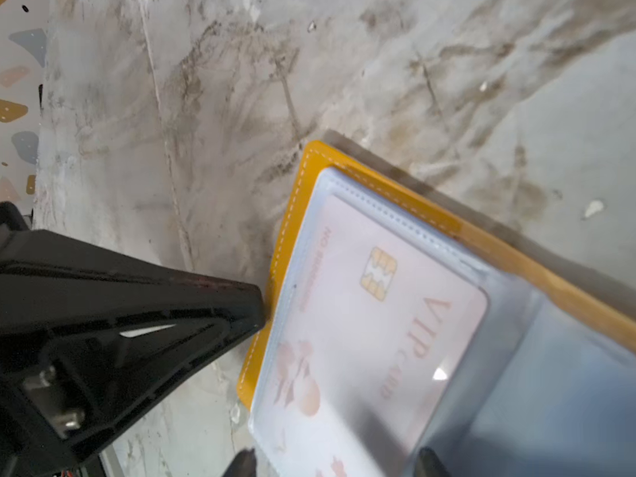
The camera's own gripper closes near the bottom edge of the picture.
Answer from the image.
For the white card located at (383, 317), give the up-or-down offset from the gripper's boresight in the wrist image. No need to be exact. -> Up: 29 millimeters
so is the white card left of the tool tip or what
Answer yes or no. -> No
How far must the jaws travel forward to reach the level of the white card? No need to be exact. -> 19 millimeters
